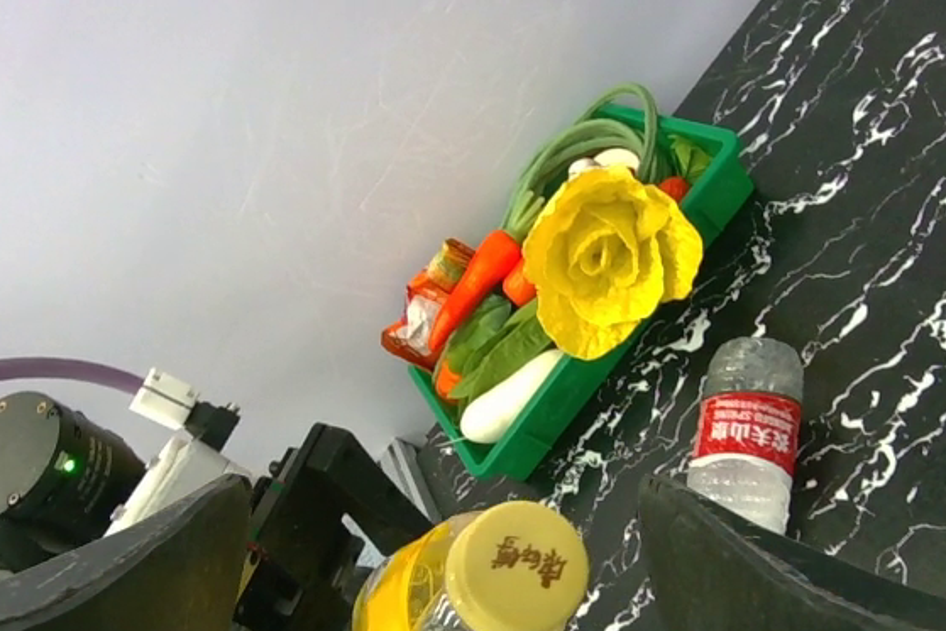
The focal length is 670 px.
The side of the gripper that the bottle at pixel (750, 411) is on is the right.
The forward distance from the fingertips along the tool axis to the bottle at pixel (750, 411) is 193 millimetres.
Centering the tool tip on the yellow cap at pixel (518, 560) calls for a sideways translation of 15 millimetres right.
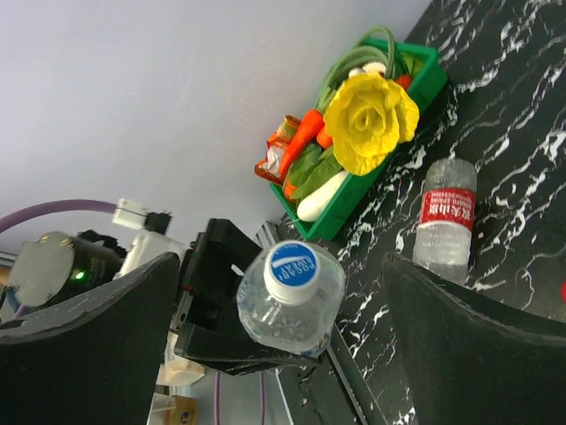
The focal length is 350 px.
The side of the gripper that the red label at pixel (453, 205) is on is the right.
The forward distance from the fingertips along the tool axis to the round white cap at pixel (292, 269) is 16 millimetres.
Centering the tool tip on the round white cap at pixel (292, 269) calls for a sideways translation of 5 millimetres right.
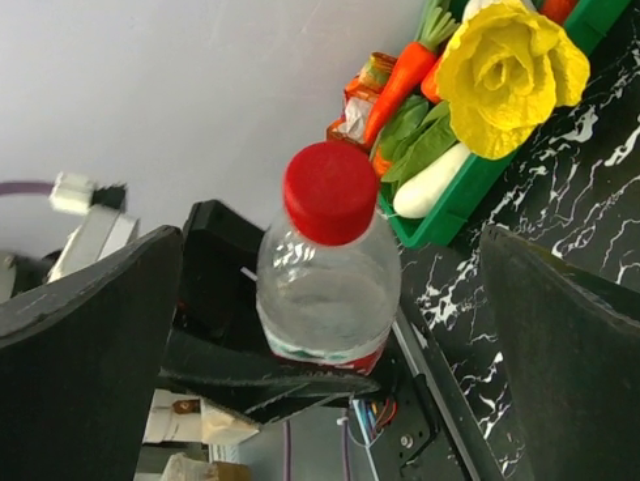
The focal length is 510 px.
The forward distance from the fingertips along the tool axis to the bottle at pixel (329, 264) is 19 millimetres.
Centering the tool tip on the bottle at pixel (329, 264) calls for a sideways translation of 2 millimetres left.
